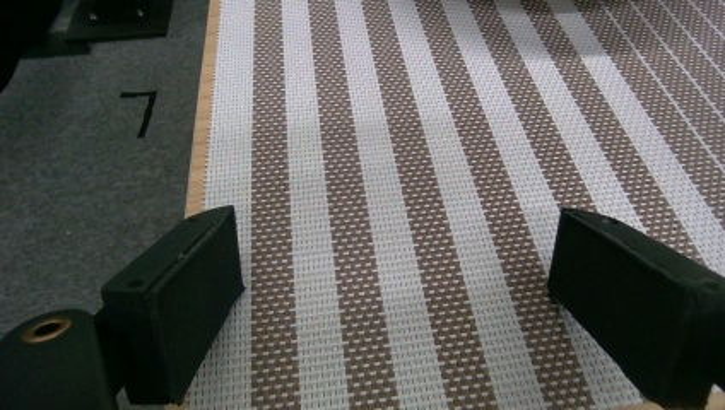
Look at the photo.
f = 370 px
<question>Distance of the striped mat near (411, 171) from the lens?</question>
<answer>11.5 centimetres.</answer>
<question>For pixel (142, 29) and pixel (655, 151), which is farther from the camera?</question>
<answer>Pixel (142, 29).</answer>
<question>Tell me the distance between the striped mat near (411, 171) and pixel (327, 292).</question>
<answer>4.5 centimetres.</answer>
